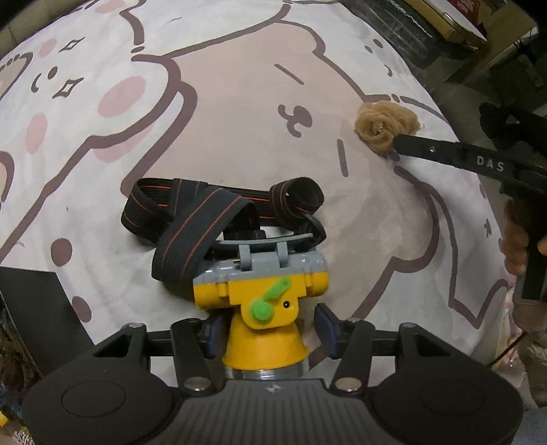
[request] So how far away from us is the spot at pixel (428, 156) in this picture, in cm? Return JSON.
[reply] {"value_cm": 15.7}
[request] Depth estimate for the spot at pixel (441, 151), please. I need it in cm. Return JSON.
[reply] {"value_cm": 14.0}
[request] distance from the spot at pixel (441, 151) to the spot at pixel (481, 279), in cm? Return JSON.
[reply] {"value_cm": 20.2}
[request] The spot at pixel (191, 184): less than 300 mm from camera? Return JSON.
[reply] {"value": true}
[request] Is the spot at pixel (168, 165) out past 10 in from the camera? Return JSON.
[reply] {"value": false}
